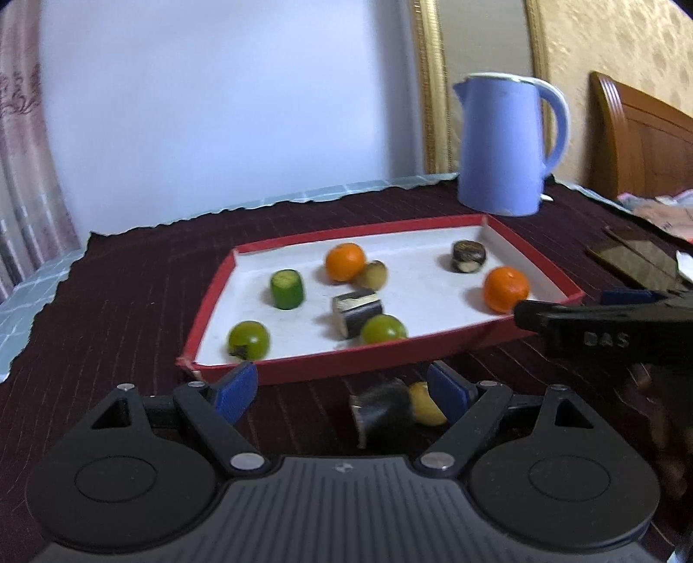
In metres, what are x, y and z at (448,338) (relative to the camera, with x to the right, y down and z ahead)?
(0.072, 0.035, 0.215)

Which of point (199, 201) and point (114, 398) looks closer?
point (114, 398)

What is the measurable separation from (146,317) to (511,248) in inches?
16.63

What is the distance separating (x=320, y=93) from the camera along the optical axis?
777 millimetres

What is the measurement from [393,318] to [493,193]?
0.357 meters

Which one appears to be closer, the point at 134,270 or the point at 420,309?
the point at 420,309

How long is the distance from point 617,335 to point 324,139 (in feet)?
2.861

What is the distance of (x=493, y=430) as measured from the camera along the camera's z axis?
0.072 meters

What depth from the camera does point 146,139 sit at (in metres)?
0.779

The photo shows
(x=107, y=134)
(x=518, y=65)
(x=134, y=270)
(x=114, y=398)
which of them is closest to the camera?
(x=114, y=398)

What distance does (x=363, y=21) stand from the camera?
666mm

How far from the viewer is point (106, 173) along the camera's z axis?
804mm

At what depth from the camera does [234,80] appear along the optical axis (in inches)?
28.86

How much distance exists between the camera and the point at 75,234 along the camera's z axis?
87.2cm

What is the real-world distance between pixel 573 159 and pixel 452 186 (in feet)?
2.046

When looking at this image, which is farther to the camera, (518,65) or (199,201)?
(199,201)

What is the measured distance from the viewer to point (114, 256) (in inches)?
19.68

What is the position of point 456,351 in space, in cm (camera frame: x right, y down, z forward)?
(8.4, 4.7, 22.8)

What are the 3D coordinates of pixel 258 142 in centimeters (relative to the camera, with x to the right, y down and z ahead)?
(-24.4, -41.5, 83.6)

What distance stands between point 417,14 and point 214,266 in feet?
2.507

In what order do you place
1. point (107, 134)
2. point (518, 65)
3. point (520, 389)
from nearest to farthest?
point (520, 389) → point (518, 65) → point (107, 134)

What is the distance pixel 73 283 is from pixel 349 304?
513 mm

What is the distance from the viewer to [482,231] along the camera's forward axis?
0.384m
